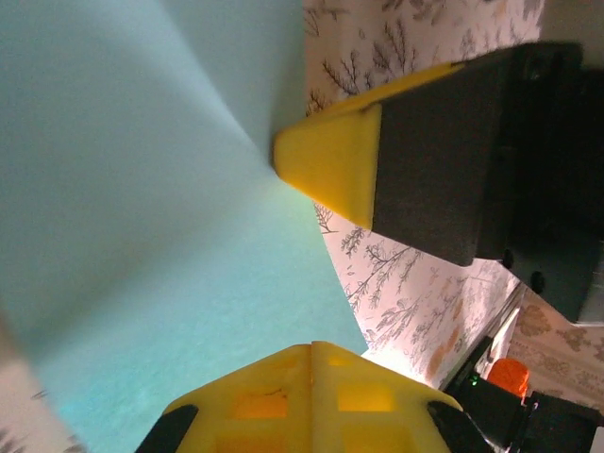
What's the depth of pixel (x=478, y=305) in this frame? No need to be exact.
16 in.
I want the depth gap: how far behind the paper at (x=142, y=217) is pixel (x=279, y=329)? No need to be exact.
2 in.
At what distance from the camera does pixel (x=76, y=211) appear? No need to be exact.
3 in.
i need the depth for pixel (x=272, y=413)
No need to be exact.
3 in.
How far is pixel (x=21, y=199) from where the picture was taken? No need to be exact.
3 in.
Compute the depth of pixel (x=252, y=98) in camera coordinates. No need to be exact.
4 in.
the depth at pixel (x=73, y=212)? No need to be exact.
3 in.
